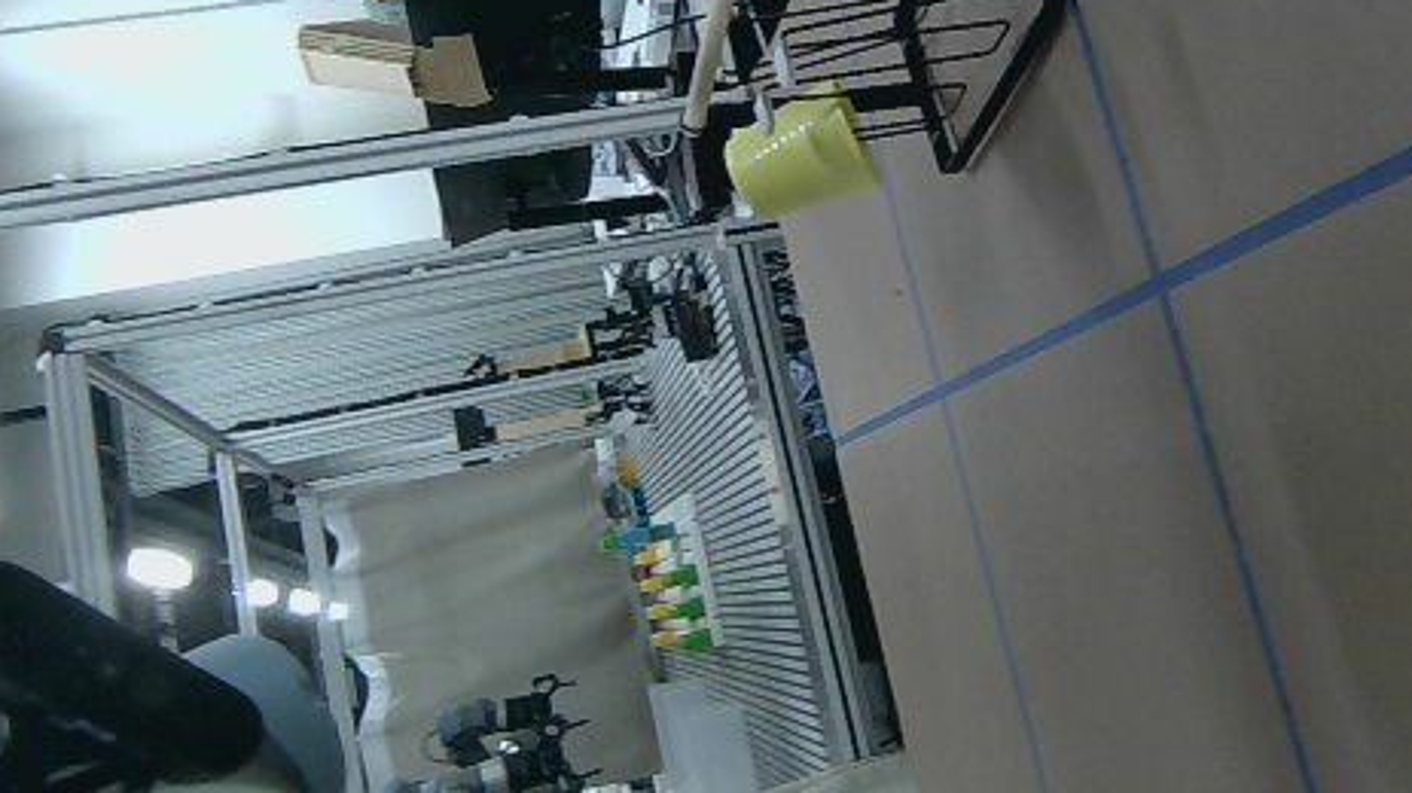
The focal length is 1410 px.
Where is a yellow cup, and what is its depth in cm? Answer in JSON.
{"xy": [812, 160], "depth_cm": 87.7}
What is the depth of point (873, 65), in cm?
112.8
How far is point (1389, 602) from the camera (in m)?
0.590
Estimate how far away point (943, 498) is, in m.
1.150
